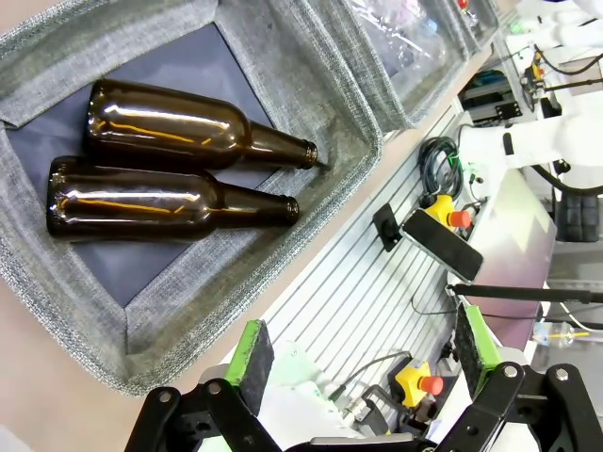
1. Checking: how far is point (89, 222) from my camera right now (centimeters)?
Somewhere near 17.9 centimeters.
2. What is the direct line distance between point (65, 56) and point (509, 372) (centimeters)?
Somewhere around 31.4 centimeters.
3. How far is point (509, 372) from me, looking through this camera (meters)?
0.082 meters from the camera.
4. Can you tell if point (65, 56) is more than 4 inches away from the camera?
Yes.
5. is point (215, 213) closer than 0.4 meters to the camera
Yes.
